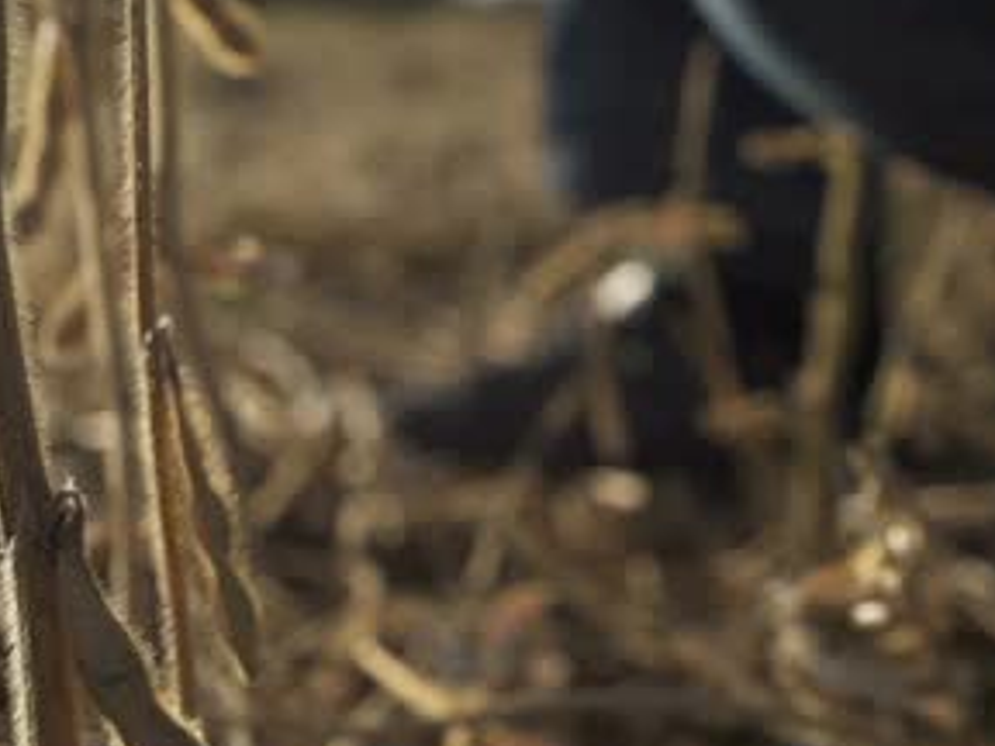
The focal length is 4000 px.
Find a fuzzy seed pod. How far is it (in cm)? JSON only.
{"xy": [126, 682], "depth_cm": 48.7}
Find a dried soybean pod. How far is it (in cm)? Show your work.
Pixel: (212, 509)
Endpoints: (160, 322), (257, 675)
Span in pixels = √((257 − 160)² + (675 − 322)²) = 366 px
Actual span ≈ 4.9 cm
Depth = focal length × actual span / span in pixels = 4000 × 4.9 / 366 = 53.6 cm
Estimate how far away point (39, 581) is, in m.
0.492
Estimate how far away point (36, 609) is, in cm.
49.4
